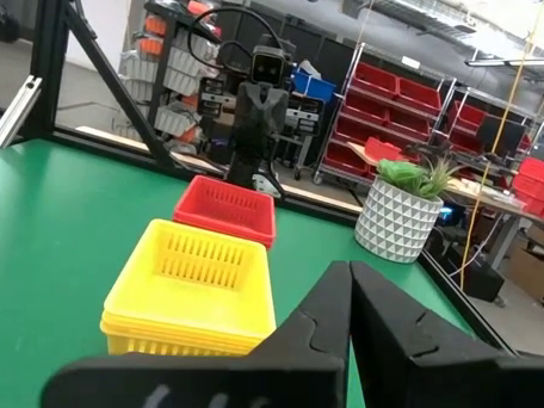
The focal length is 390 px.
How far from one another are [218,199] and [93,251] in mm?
175

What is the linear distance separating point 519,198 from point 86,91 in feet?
12.210

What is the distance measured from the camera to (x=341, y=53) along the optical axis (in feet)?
12.252

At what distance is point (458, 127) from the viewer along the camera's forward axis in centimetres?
367.6

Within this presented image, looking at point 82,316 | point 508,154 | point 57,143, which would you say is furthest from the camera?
point 508,154

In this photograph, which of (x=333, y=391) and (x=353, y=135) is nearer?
(x=333, y=391)

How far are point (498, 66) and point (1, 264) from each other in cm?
510.0

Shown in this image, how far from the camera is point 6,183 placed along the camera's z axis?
0.506m

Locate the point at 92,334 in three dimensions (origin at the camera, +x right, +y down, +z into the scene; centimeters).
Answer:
(-13.8, 10.1, 31.2)

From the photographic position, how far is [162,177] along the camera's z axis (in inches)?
27.26

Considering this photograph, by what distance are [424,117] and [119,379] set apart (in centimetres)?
414.8

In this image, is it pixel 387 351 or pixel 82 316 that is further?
pixel 82 316

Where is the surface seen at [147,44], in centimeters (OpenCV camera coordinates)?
(-73.3, -94.9, 239.7)

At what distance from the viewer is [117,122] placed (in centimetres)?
264.9

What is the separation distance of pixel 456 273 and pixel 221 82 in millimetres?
2634

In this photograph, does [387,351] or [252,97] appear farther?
[252,97]

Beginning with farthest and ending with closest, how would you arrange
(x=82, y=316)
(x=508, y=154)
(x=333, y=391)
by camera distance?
(x=508, y=154)
(x=82, y=316)
(x=333, y=391)

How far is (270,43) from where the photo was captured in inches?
23.14

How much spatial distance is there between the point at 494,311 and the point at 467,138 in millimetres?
1832

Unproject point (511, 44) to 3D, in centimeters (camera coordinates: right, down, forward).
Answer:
(271.7, -181.3, 414.1)

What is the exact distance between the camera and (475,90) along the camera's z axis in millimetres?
4313

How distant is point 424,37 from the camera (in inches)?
168.82

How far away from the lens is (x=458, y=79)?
14.139 feet
